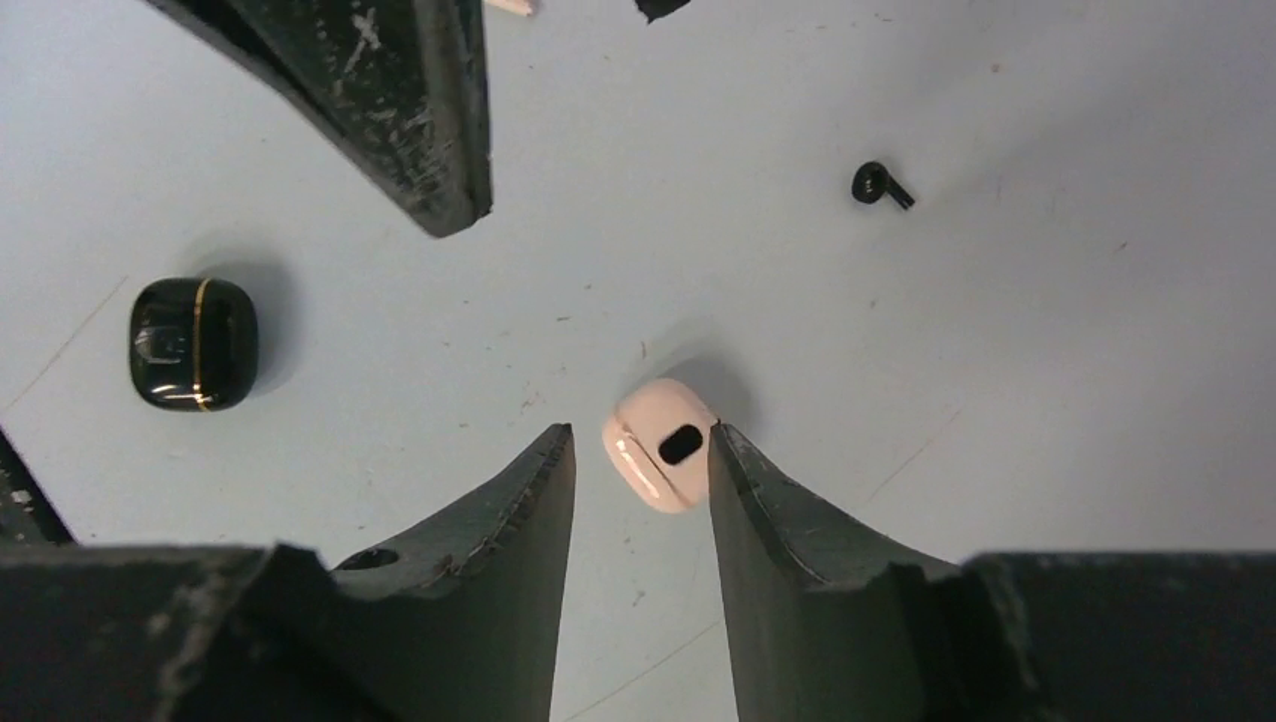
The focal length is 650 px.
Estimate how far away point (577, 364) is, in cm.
28.3
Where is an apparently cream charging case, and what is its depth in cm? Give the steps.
Location: (658, 427)
Opposite edges: (626, 479), (710, 410)
Size in the image = √((710 − 626)² + (479 − 410)²) = 109 px
True size ≈ 4.4 cm
Distance = focal length × true size / size in the image = 650 × 4.4 / 109 = 26.2 cm
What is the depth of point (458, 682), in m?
0.061
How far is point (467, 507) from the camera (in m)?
0.095
